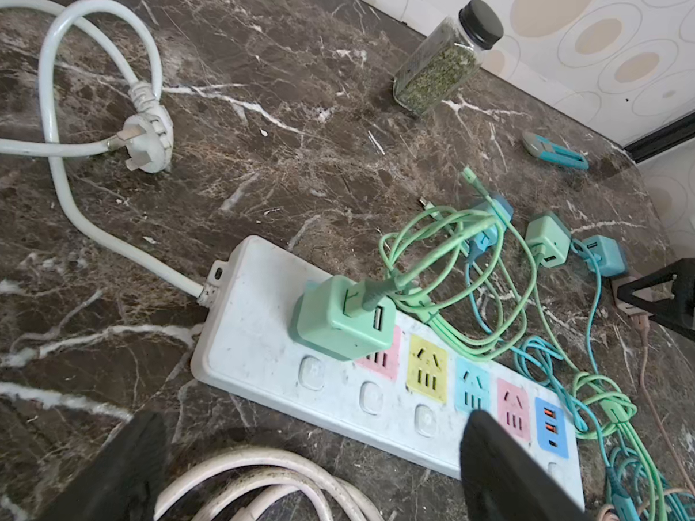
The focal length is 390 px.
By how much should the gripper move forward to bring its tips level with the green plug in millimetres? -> Approx. 84 mm.
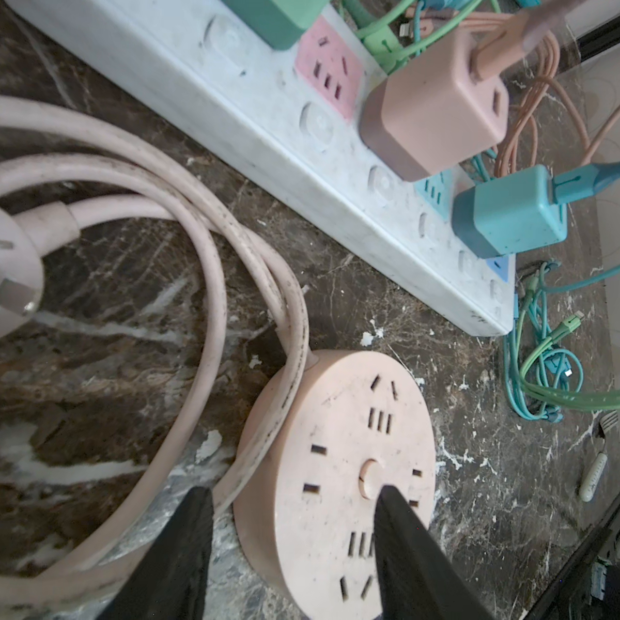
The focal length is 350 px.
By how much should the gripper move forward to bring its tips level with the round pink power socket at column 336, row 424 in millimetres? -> Approx. 41 mm.
